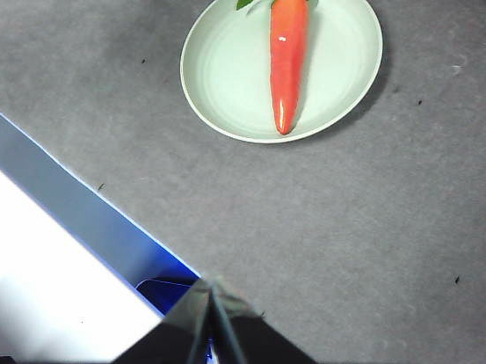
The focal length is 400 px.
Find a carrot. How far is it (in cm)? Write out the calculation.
Location: (286, 61)
Edge pixels: (270, 67), (302, 67)
Apparent span = 302 - 270 = 32 px
True span ≈ 3.2 cm
Distance from the camera = focal length · true span / apparent span = 400 · 3.2 / 32 = 40.0 cm
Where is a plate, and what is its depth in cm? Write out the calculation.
Location: (227, 75)
Edge pixels: (181, 71), (377, 71)
Apparent span = 377 - 181 = 196 px
True span ≈ 19.2 cm
Distance from the camera = focal length · true span / apparent span = 400 · 19.2 / 196 = 39.2 cm
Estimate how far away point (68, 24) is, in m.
0.509
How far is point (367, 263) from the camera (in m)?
0.341
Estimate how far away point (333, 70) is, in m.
0.398
